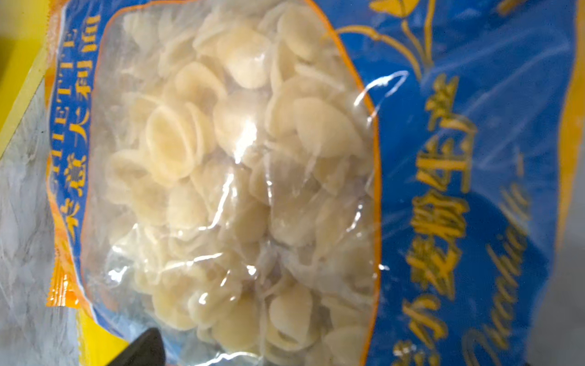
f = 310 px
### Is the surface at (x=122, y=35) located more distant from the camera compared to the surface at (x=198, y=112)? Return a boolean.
True

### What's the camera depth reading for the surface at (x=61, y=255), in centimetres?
The surface at (x=61, y=255) is at a depth of 16.2 cm.

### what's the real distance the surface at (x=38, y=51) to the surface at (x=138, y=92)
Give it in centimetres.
A straight line from the surface at (x=38, y=51) to the surface at (x=138, y=92) would be 26.5 cm long.

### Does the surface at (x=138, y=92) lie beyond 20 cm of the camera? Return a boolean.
False

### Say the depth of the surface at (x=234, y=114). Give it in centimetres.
The photo places the surface at (x=234, y=114) at a depth of 8.6 cm.

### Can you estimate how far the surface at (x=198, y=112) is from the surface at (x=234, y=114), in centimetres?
A string stretched from the surface at (x=234, y=114) to the surface at (x=198, y=112) would measure 1.4 cm.

